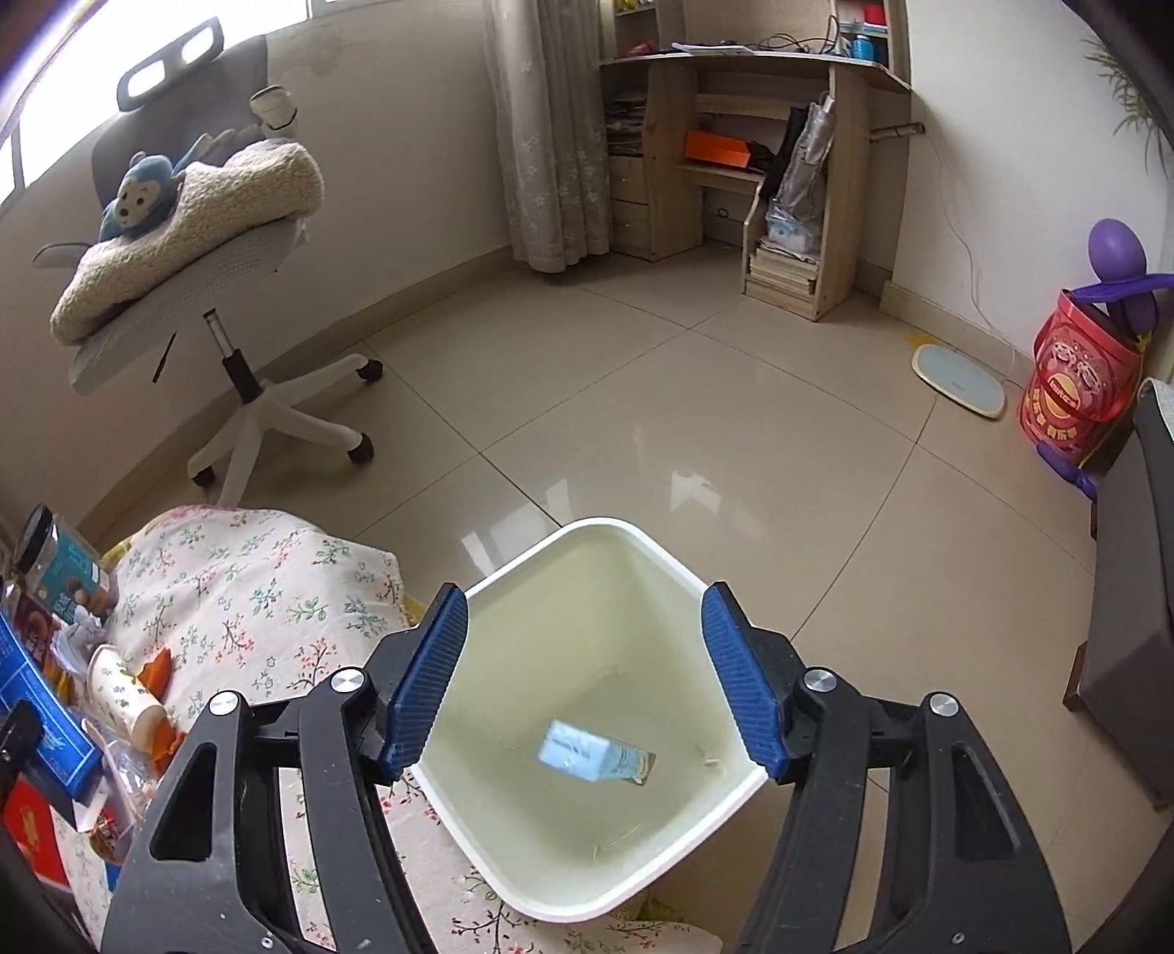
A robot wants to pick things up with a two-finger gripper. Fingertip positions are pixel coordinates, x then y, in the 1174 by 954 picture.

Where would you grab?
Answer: [[580, 793], [599, 730]]

